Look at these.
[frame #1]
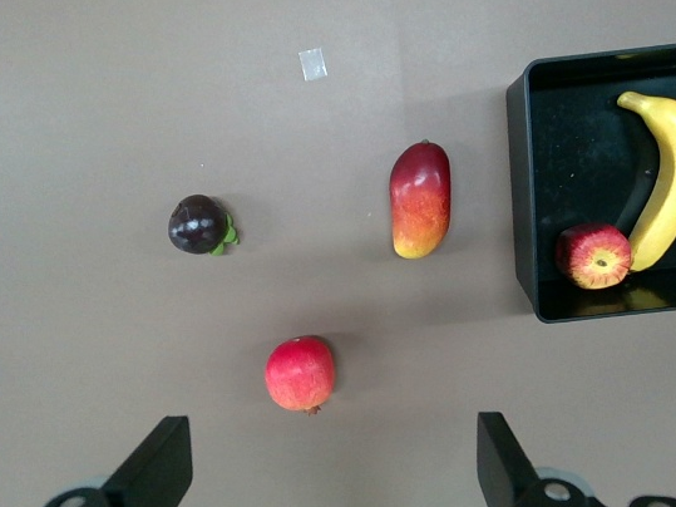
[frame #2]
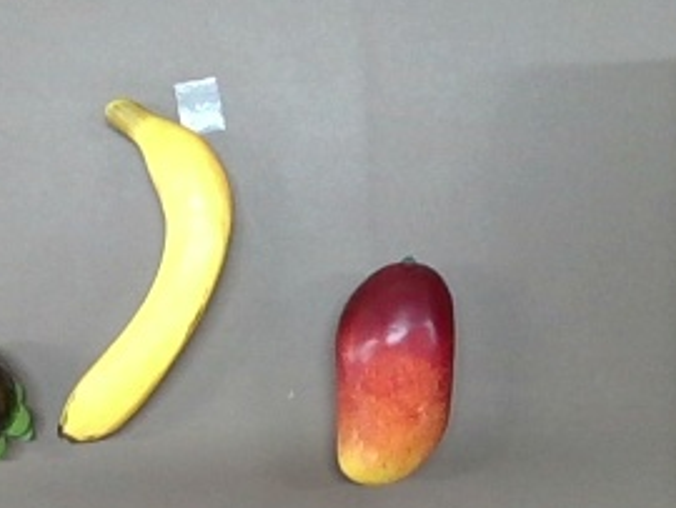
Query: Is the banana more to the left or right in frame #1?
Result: right
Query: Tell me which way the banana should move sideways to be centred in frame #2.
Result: right
